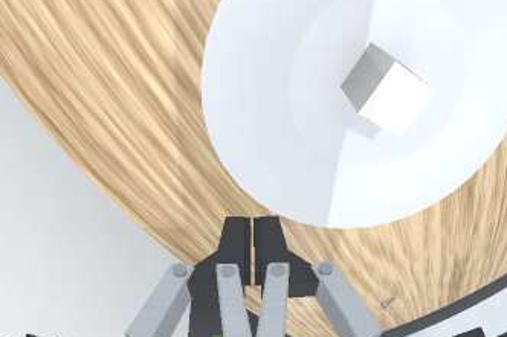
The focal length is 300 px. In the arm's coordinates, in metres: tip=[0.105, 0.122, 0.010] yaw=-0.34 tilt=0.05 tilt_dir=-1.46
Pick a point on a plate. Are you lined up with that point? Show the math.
Plate: at (321, 31)
Going straight down, the gripper lands at: (248, 137)
Gap right in the image ≈ 0.037 m
Gap up in the image ≈ 0.055 m
Image right, in the arm's axes = (cos(yaw), sin(yaw)) = (cos(-0.34), sin(-0.34)) = (0.943, -0.333)
Image up, in the arm's axes = (-sin(yaw), cos(yaw)) = (0.333, 0.943)
Move = gap right × image right + gap up × image up = 0.037 × (0.943, -0.333) + 0.055 × (0.333, 0.943) = (0.053, 0.040) m
New position = tip + move = (0.105, 0.122) + (0.053, 0.040) = (0.158, 0.162) m
Distance to move = √(0.053² + 0.040²) = 0.066 m
Lined up (within 0.02 m)? 0.066 ≥ 0.02, so no
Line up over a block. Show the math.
Block: at (385, 90)
Going straight down, the gripper lands at: (248, 137)
Gap right in the image ≈ 0.062 m
Gap up in the image ≈ 0.037 m
Image right, in the arm's axes = (cos(yaw), sin(yaw)) = (cos(-0.34), sin(-0.34)) = (0.943, -0.333)
Image up, in the arm's axes = (-sin(yaw), cos(yaw)) = (0.333, 0.943)
Move = gap right × image right + gap up × image up = 0.062 × (0.943, -0.333) + 0.037 × (0.333, 0.943) = (0.071, 0.014) m
New position = tip + move = (0.105, 0.122) + (0.071, 0.014) = (0.176, 0.136) m
Distance to move = √(0.071² + 0.014²) = 0.072 m
Lined up before moving (within 0.02 m)? 0.072 ≥ 0.02, so no
